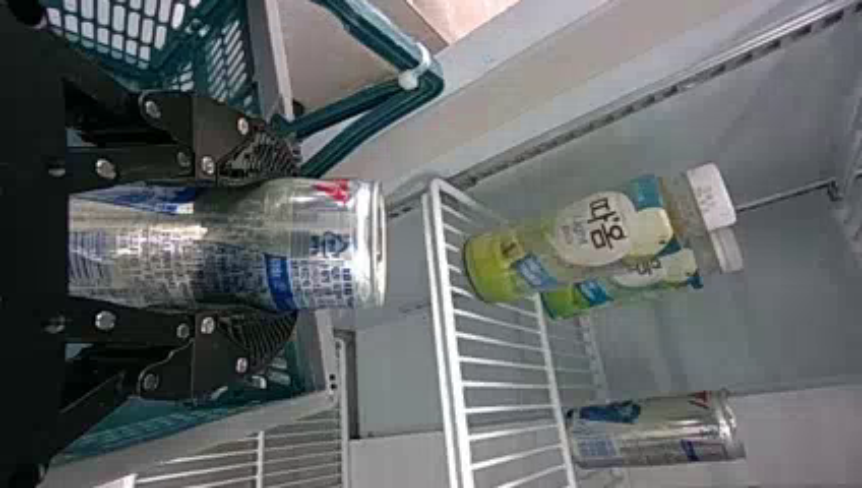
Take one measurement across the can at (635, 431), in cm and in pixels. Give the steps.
True span: about 12.7 cm
Edge pixels: (570, 436), (734, 424)
Apparent span = sqrt((734 - 570)^2 + (436 - 424)^2) = 164 px
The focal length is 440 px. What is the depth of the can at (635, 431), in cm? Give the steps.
Depth = focal length * true span / apparent span = 440 * 12.7 / 164 = 34.1 cm
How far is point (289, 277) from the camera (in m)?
0.158
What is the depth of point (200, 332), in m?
0.126
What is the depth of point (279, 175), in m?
0.174
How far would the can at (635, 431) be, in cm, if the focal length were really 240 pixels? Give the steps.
Depth = focal length * true span / apparent span = 240 * 12.7 / 164 = 18.6 cm
